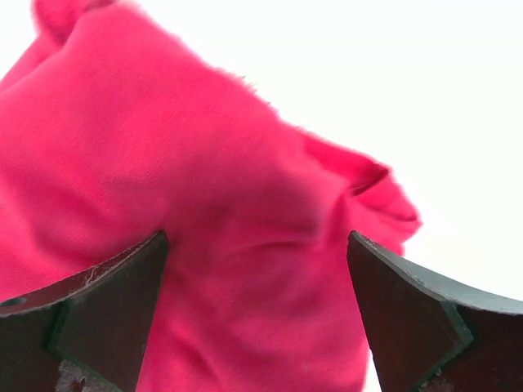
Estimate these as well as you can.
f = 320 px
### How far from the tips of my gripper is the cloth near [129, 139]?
Approx. 2.8 in.

